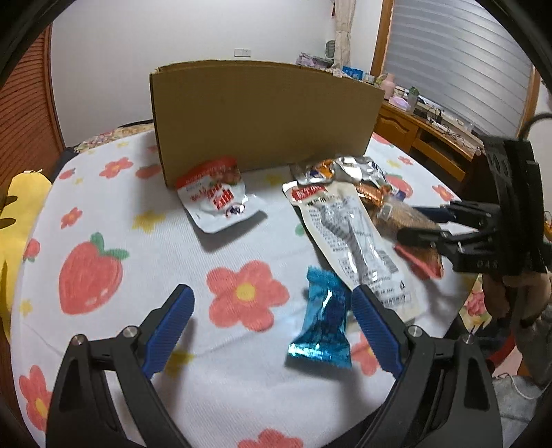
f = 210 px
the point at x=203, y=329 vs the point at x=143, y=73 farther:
point at x=143, y=73
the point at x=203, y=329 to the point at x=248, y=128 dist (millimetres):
184
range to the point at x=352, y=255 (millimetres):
155
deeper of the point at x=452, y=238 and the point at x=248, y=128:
point at x=248, y=128
